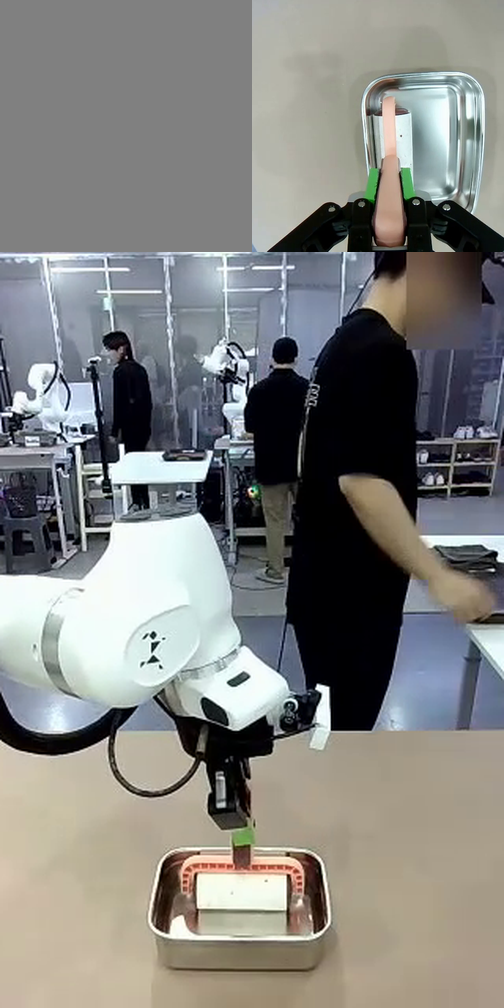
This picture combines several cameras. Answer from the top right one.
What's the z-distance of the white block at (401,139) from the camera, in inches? 8.0 in
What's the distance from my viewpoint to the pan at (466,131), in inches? 8.8 in
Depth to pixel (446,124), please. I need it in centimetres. 24.0 cm
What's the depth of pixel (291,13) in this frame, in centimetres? 23.7 cm
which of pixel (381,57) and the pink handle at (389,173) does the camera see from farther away pixel (381,57)
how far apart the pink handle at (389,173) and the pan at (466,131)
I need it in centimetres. 13.9 cm
